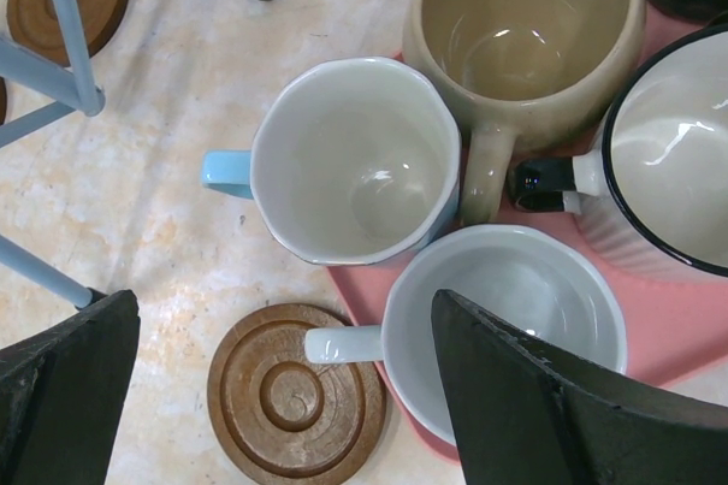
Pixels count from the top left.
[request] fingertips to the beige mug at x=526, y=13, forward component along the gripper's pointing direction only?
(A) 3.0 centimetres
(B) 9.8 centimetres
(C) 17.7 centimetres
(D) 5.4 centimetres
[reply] C
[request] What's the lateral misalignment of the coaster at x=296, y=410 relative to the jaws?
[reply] Right 0.3 centimetres
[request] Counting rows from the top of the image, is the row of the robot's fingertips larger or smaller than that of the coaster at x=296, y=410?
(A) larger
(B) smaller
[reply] B
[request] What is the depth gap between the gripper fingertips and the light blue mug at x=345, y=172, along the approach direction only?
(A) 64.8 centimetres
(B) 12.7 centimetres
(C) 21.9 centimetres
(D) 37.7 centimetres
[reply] B
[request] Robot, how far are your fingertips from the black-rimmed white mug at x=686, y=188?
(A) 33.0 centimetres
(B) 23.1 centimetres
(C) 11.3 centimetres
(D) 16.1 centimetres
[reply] B
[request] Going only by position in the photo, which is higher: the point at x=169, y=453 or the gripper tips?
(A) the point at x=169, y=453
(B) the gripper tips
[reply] B
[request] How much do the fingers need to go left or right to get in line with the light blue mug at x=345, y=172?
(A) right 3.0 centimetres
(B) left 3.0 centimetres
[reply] A
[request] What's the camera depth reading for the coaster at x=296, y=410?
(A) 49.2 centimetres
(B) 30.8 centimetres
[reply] B
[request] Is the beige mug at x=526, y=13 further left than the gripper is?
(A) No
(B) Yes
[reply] A
